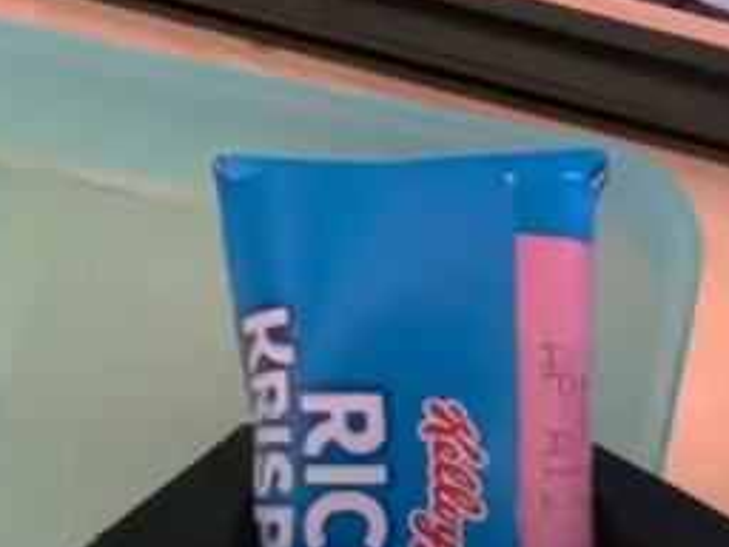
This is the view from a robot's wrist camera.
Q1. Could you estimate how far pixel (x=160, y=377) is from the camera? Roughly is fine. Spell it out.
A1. nine inches

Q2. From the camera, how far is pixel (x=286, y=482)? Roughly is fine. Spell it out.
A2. three inches

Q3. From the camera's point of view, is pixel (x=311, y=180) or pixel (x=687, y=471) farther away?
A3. pixel (x=687, y=471)

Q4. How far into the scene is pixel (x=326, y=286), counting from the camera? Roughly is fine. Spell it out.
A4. three inches

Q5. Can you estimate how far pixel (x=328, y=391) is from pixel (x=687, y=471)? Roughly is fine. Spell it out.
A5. six inches

